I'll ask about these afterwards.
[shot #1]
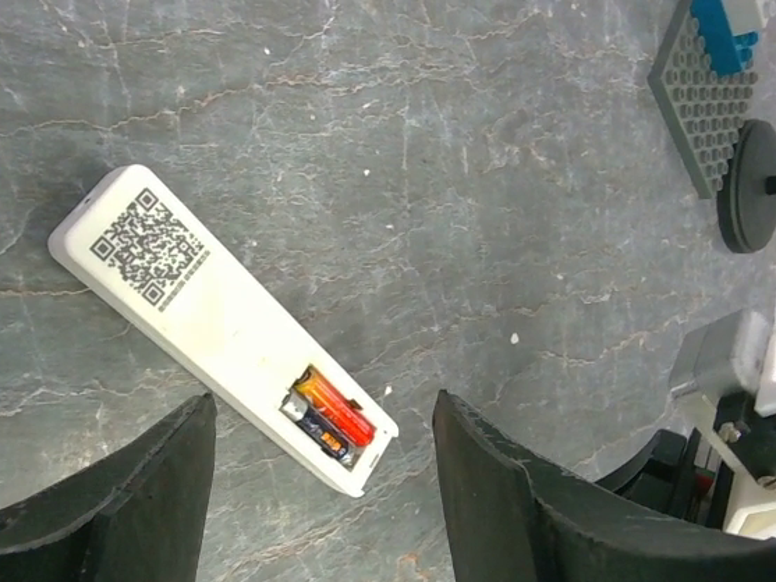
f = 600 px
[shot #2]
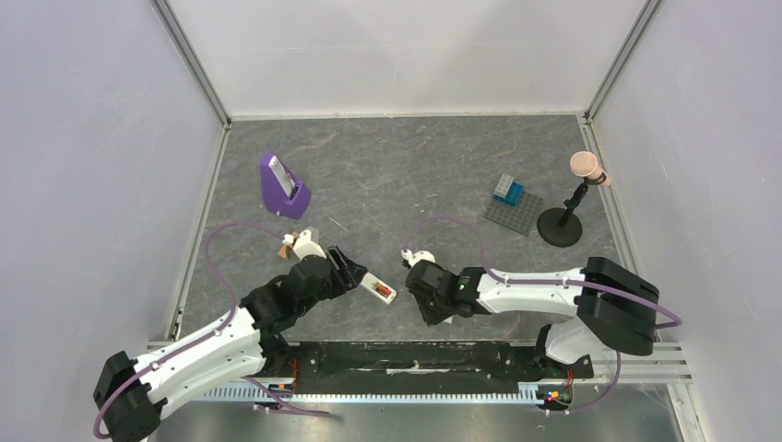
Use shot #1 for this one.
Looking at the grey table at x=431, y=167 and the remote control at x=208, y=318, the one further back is the grey table.
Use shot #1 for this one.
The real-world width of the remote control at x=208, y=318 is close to 3.6cm.
